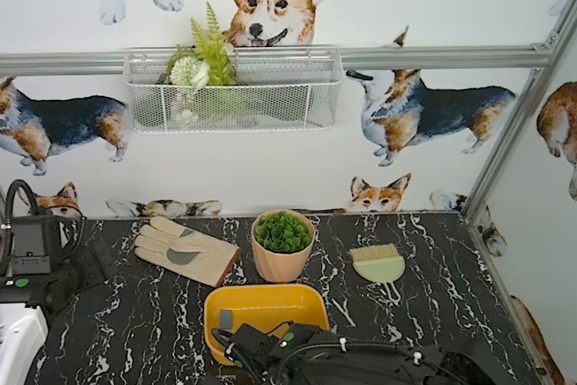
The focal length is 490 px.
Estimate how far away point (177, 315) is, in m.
1.06
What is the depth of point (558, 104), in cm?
97.0
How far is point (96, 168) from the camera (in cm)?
116.2
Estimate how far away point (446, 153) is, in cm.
114.2
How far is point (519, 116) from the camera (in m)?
1.04
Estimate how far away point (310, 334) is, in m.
0.66
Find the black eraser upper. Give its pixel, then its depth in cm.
(210, 381), 96.0 cm
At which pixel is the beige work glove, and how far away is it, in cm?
(164, 242), 117.4 cm
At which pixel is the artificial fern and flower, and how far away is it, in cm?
(202, 68), 82.8 cm
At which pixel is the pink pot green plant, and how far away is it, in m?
(282, 240), 1.043 m
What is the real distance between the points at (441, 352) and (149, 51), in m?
0.74
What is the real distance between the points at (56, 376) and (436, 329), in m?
0.79
